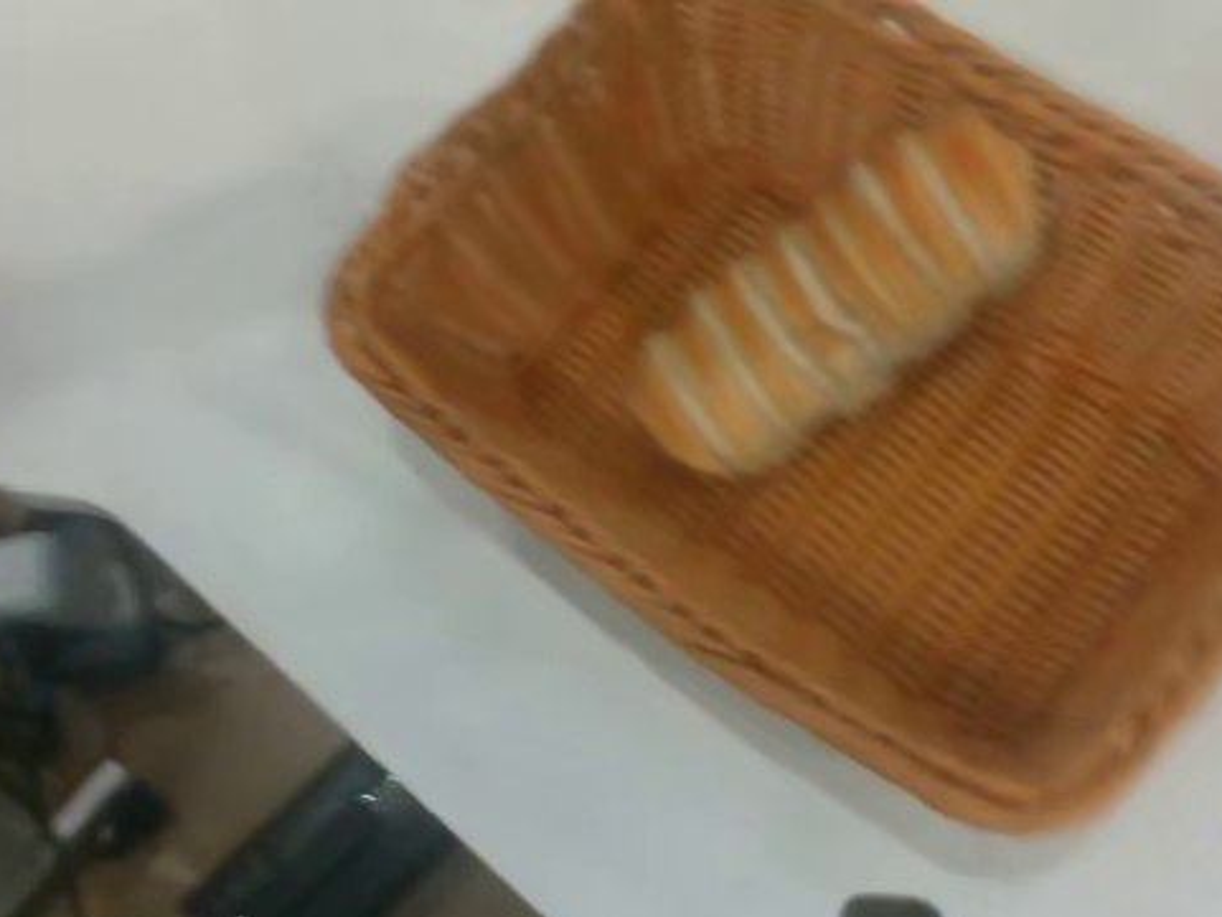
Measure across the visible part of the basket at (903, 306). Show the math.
Real span ~ 20.7 cm
Edge pixels: (658, 634), (1066, 89)
Span in pixels = sqrt((1066 - 658)**2 + (634 - 89)**2) = 681 px
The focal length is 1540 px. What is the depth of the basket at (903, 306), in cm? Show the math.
Distance from the camera = focal length * real span / span in pixels = 1540 * 20.7 / 681 = 46.8 cm
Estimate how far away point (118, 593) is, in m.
1.453
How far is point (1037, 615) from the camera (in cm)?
49.8
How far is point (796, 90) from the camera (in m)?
0.522
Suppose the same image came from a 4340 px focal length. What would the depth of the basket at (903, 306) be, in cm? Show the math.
Distance from the camera = focal length * real span / span in pixels = 4340 * 20.7 / 681 = 131.9 cm
